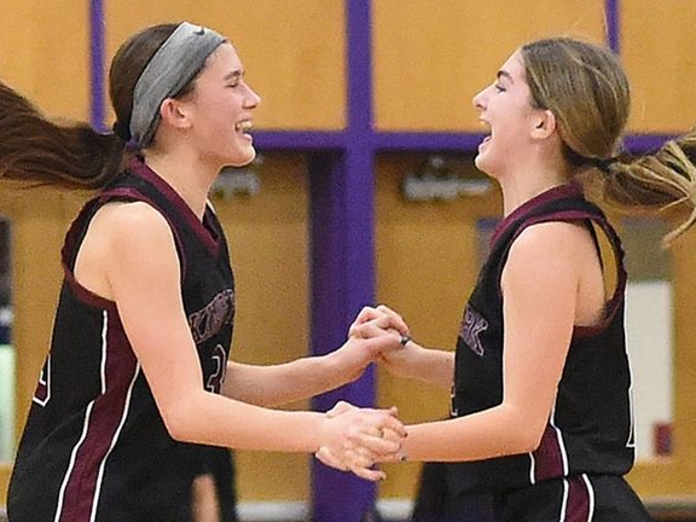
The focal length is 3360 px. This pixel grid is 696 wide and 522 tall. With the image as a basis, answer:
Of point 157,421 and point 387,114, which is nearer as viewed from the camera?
point 157,421

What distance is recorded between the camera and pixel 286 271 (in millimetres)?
11140

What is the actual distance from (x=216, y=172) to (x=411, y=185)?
580 centimetres

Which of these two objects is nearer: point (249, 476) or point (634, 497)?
point (634, 497)

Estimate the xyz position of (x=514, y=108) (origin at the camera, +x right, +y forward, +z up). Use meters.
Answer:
(0.26, 5.29, 0.24)

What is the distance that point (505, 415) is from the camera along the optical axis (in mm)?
4911

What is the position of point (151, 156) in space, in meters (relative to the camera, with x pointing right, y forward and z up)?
(-0.31, 5.23, 0.16)

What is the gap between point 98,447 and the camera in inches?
194

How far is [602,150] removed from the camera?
525cm

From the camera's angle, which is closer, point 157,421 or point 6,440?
point 157,421

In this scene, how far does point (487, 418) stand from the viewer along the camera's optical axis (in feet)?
16.2

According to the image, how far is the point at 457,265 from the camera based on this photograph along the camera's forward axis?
11.2 meters

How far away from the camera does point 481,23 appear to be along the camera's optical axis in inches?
417

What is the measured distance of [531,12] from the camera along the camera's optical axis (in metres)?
10.6

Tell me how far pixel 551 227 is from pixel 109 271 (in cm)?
67

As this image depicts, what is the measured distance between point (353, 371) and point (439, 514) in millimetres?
540

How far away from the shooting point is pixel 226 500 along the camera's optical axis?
518cm

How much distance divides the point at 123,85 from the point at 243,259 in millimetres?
5877

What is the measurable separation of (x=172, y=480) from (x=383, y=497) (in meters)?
6.08

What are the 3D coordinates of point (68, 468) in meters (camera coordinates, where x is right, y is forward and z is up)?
(-0.41, 4.92, -0.30)

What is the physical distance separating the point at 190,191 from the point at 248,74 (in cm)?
520
